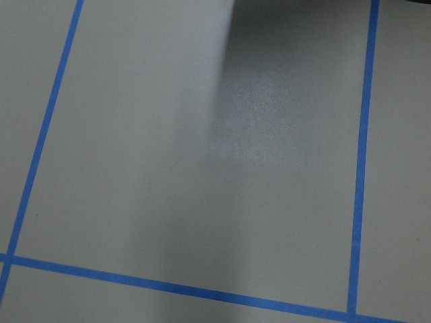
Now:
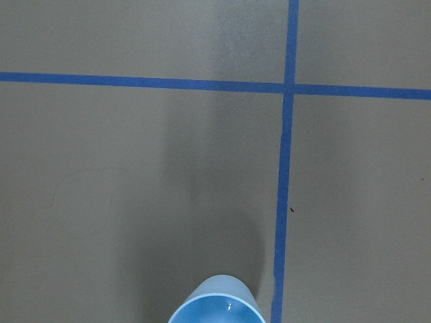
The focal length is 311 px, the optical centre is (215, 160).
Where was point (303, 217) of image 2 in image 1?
out of view
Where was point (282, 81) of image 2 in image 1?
[344, 310]
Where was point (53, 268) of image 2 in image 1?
out of view
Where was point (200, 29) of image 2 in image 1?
[272, 251]
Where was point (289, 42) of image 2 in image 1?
[351, 273]
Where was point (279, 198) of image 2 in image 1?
out of view
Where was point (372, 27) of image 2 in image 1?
[425, 267]
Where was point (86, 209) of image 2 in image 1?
out of view
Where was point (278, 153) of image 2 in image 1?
out of view
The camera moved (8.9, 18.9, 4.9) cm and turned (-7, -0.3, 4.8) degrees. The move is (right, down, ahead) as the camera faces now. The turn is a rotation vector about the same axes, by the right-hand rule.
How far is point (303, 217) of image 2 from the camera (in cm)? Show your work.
Same point in image 1: out of view, so can't triangulate
Depth ≈ 29.8 cm
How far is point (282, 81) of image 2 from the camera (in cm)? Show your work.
Same point in image 1: (344, 310)
Lens distortion: small
With the camera's turn undone = (344, 310) rotated by (7, 0.3, -4.8) degrees = (350, 255)
Parallax in y = 255 - 81 = 174 px
Pixels from centre = 255 - 160 = 95 px
Depth = (focal length × move down - pixels from centre × move ahead) / parallax = (311 × 18.9 - 95 × 4.9) / 174 = (5877.9 - 465.5) / 174 = 5412.4 / 174 = 31.1 cm
